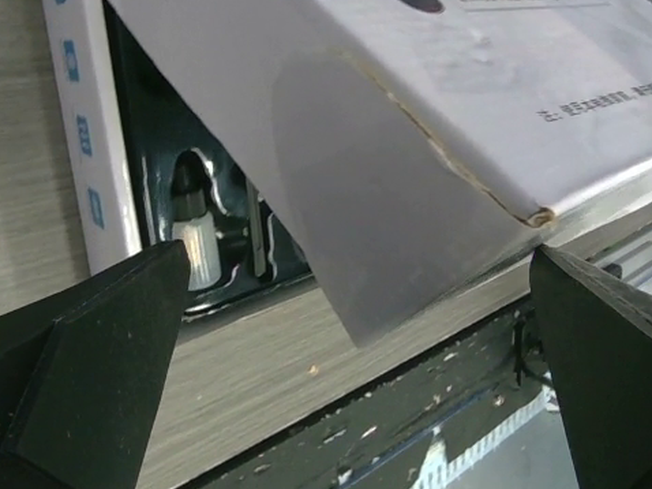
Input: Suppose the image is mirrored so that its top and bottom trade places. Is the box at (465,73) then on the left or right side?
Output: right
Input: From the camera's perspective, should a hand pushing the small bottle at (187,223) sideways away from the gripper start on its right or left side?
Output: right
